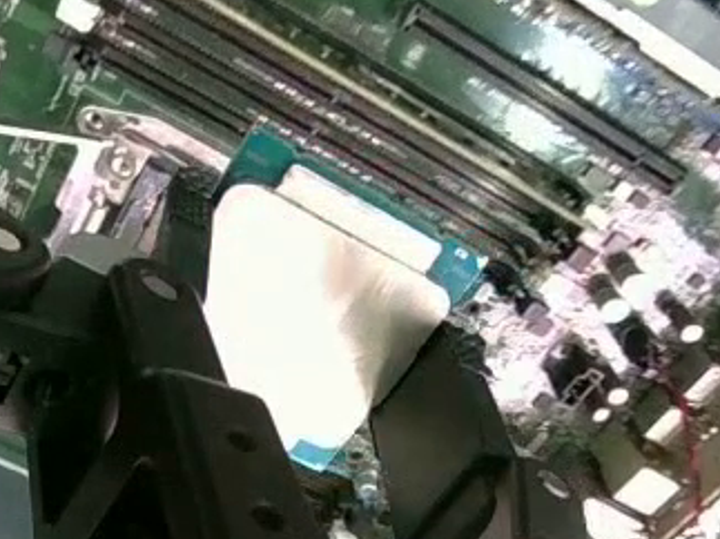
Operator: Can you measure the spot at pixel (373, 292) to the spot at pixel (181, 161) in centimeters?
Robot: 11.7 cm.
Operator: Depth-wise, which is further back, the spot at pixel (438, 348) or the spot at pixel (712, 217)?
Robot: The spot at pixel (712, 217).
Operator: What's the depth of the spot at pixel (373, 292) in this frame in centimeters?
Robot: 14.9 cm.
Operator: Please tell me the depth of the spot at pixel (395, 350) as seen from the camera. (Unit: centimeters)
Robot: 15.4 cm.
